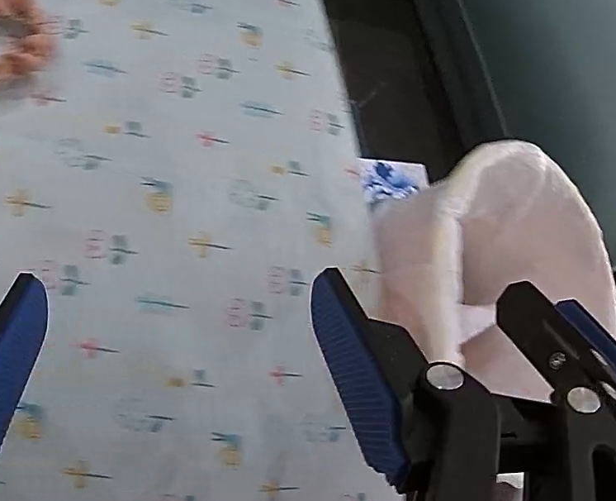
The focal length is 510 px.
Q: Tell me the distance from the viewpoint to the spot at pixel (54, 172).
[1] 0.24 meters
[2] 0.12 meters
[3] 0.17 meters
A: [1] 0.24 meters
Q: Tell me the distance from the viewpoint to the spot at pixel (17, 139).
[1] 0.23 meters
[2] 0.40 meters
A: [1] 0.23 meters
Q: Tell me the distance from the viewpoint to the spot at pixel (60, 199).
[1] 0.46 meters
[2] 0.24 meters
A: [2] 0.24 meters
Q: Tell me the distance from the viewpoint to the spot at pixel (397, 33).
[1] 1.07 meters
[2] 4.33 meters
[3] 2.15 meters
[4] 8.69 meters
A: [1] 1.07 meters
